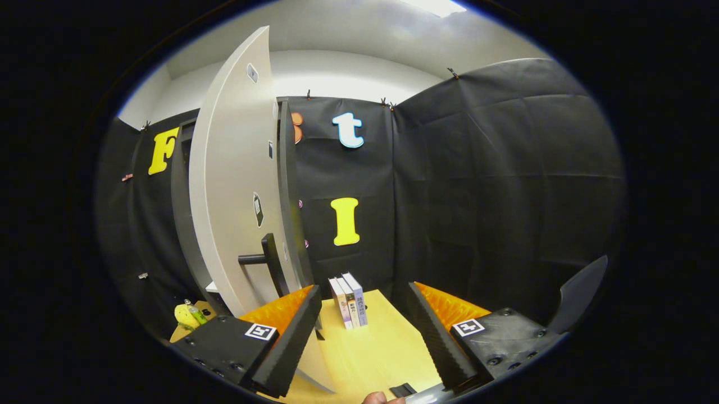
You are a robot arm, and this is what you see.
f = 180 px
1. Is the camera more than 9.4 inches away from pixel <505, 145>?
yep
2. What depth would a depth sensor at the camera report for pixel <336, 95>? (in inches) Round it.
36 inches
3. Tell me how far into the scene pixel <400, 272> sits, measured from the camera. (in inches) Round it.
44 inches
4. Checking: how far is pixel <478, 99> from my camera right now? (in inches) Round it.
22 inches
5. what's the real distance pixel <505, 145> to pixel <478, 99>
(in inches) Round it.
11 inches
